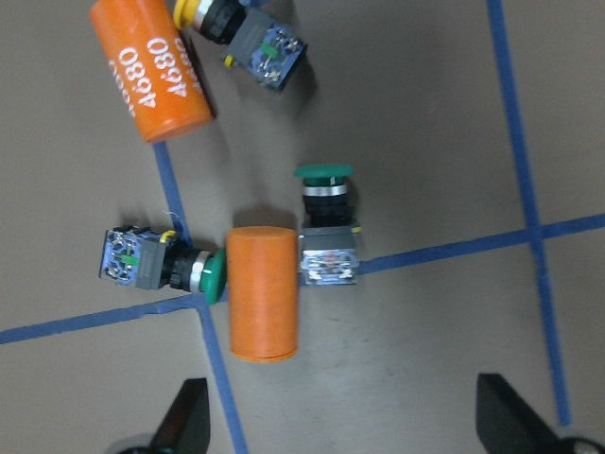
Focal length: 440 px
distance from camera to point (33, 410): 11.5 inches
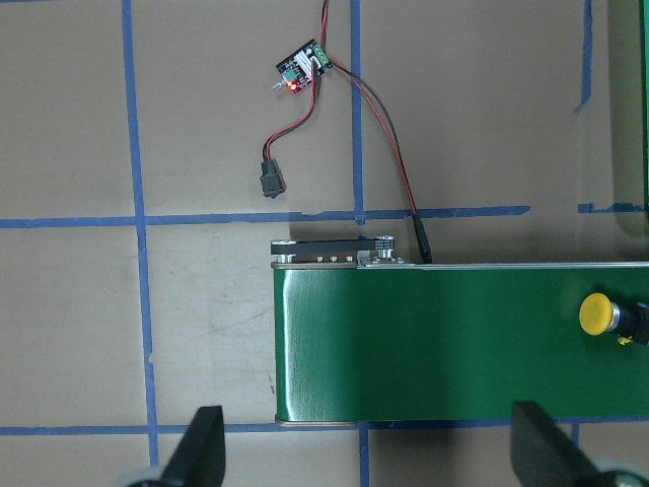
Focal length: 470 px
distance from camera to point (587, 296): 17.5 inches
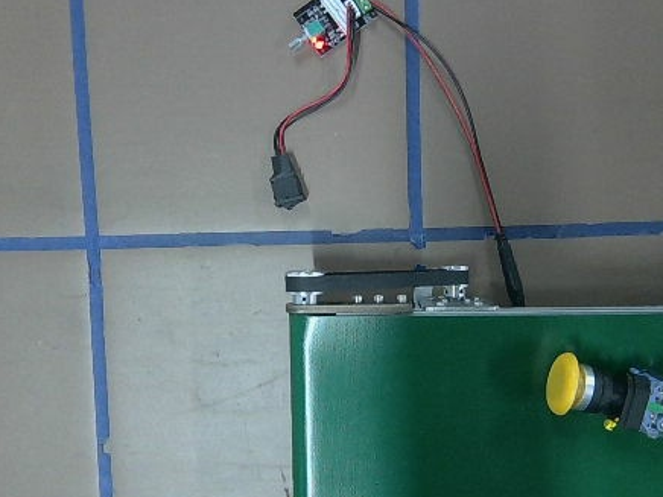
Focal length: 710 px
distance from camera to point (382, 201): 20.3 inches
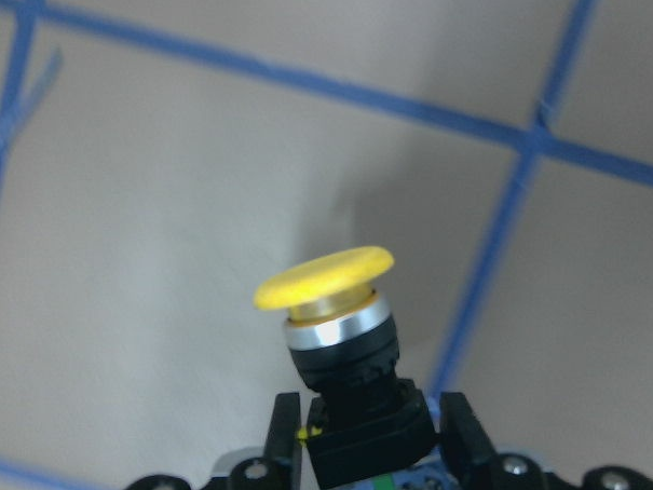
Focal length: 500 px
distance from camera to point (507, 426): 10.8 inches
